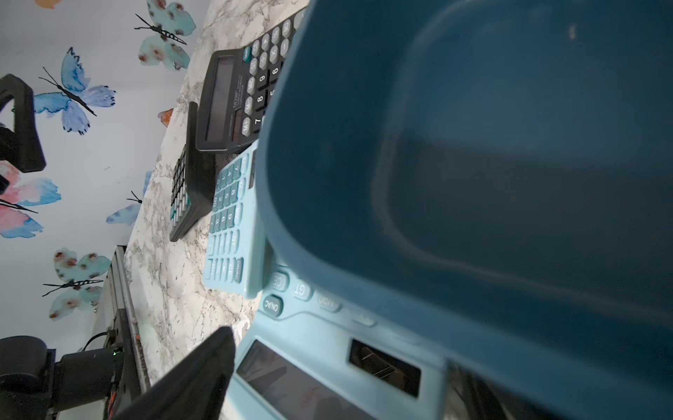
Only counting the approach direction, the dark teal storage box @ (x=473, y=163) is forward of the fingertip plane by 5 centimeters.
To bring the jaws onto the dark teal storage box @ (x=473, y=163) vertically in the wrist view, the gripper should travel 6 centimeters up.
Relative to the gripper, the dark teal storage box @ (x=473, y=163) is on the right.
